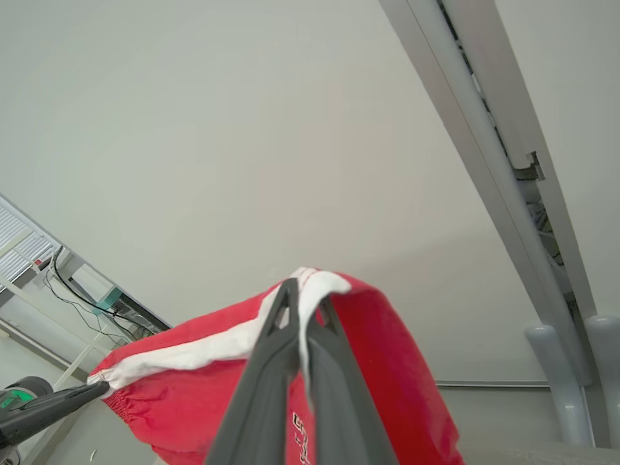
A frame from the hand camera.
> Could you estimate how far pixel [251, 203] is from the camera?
16.9 in
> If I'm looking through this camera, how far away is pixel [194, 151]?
15.8 in
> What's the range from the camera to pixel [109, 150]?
17.4 in
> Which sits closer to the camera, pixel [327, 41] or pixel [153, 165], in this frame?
pixel [327, 41]
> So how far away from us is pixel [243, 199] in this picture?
16.9 in
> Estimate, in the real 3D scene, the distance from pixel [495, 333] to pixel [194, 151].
19.0 in
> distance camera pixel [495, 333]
17.7 in
